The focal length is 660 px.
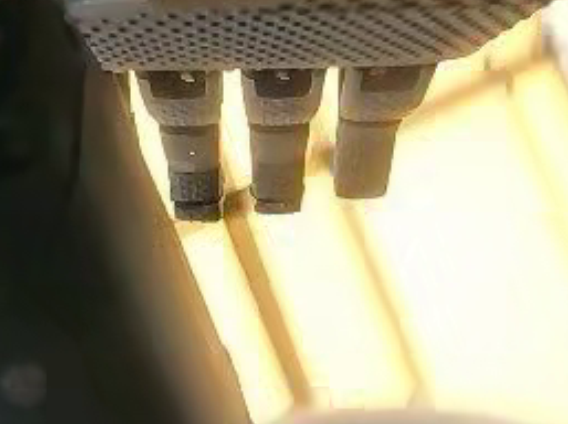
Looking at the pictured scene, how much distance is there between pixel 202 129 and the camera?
0.475 feet

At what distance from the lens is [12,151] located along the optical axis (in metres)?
0.05

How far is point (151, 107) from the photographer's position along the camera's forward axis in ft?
0.44

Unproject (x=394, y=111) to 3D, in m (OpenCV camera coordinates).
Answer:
(0.021, -0.019, 0.139)

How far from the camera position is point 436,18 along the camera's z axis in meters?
0.07

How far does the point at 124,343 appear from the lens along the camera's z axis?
0.06 m

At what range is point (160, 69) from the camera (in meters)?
0.10

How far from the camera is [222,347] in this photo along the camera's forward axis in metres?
0.08

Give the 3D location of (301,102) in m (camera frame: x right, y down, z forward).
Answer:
(0.003, -0.021, 0.140)

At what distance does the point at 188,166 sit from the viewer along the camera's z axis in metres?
0.15

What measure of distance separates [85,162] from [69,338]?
0.01 meters

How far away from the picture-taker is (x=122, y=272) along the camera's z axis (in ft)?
0.20

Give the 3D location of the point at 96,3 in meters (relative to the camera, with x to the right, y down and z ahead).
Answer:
(-0.020, -0.021, 0.073)
